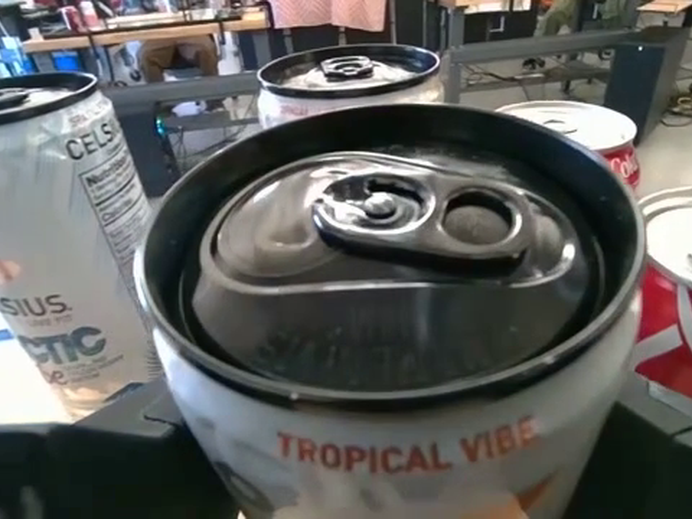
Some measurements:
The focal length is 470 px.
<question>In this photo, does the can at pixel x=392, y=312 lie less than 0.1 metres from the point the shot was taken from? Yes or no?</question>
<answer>yes</answer>
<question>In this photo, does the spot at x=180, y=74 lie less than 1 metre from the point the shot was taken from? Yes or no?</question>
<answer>no</answer>
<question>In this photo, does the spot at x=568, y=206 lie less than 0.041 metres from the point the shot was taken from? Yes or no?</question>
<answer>no</answer>
